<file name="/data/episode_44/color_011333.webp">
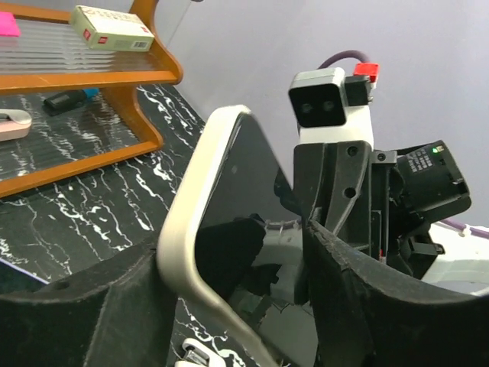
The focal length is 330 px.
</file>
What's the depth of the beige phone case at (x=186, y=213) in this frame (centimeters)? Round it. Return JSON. {"estimate_cm": 10}
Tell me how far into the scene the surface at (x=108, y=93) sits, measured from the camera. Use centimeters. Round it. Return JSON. {"estimate_cm": 65}
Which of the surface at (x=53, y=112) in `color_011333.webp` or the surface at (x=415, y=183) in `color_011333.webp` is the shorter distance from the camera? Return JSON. {"estimate": "surface at (x=415, y=183) in `color_011333.webp`"}
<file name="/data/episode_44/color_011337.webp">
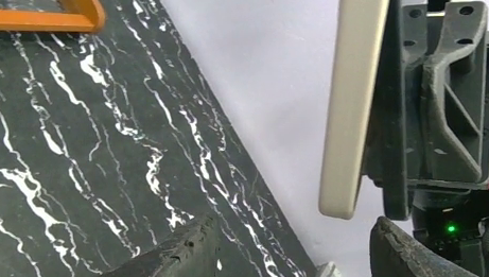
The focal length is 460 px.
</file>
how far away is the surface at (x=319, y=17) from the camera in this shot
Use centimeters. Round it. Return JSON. {"estimate_cm": 72}
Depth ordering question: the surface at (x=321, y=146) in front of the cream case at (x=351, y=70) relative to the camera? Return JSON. {"estimate": false}
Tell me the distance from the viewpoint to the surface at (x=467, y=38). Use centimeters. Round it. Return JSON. {"estimate_cm": 22}
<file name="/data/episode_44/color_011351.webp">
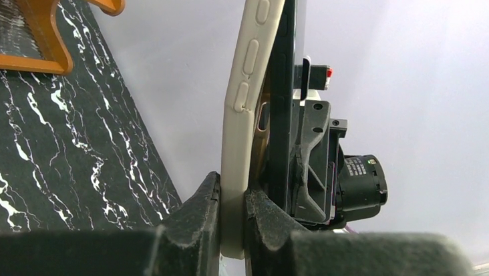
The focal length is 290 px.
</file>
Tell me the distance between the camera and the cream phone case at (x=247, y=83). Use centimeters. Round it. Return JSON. {"estimate_cm": 11}
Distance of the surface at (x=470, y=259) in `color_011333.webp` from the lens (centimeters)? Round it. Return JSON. {"estimate_cm": 34}
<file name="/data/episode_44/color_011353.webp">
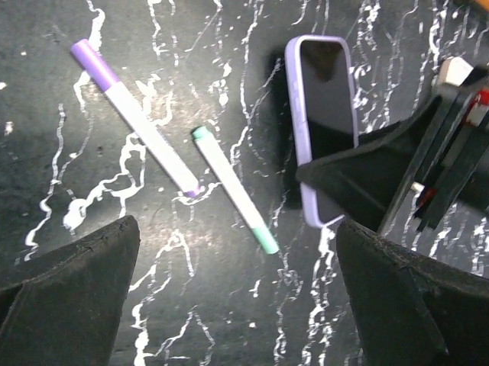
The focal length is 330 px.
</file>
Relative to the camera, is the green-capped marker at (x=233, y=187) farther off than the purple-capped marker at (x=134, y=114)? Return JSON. {"estimate": true}
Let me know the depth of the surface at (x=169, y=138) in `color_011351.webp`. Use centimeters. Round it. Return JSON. {"estimate_cm": 75}
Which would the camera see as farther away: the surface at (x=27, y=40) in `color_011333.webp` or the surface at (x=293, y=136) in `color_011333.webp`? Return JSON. {"estimate": "surface at (x=293, y=136) in `color_011333.webp`"}
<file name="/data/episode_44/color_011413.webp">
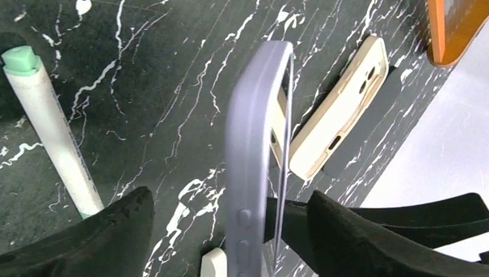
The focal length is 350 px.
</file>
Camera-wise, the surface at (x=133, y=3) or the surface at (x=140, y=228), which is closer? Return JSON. {"estimate": "surface at (x=140, y=228)"}
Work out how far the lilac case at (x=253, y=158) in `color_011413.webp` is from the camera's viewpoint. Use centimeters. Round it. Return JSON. {"estimate_cm": 9}
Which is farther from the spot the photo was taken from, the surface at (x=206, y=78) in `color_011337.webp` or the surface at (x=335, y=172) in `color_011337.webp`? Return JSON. {"estimate": "surface at (x=206, y=78) in `color_011337.webp`"}
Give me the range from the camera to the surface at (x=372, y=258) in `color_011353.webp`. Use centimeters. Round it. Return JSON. {"estimate_cm": 11}
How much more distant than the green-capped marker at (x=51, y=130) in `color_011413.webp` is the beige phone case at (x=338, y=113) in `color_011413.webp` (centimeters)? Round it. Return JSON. {"estimate_cm": 22}
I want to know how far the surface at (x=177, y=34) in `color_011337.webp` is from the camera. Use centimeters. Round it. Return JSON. {"estimate_cm": 77}
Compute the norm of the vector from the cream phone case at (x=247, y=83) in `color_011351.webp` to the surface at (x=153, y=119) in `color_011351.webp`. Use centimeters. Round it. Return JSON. {"estimate_cm": 68}
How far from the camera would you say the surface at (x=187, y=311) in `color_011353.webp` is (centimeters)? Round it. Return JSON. {"estimate_cm": 26}
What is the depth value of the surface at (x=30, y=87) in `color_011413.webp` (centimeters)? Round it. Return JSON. {"estimate_cm": 13}
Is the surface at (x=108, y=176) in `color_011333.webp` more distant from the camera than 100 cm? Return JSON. {"estimate": false}
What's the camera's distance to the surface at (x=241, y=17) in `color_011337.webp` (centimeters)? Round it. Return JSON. {"estimate_cm": 78}
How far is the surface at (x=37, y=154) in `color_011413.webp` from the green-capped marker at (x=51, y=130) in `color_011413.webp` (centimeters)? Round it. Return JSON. {"estimate_cm": 2}
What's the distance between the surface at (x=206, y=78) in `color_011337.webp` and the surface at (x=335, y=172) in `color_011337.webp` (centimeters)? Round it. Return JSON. {"estimate_cm": 66}
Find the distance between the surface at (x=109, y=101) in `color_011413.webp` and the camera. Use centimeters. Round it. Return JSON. {"estimate_cm": 17}
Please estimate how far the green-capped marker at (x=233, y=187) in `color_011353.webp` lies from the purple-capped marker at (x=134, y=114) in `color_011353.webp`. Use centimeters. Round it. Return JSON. {"estimate_cm": 9}
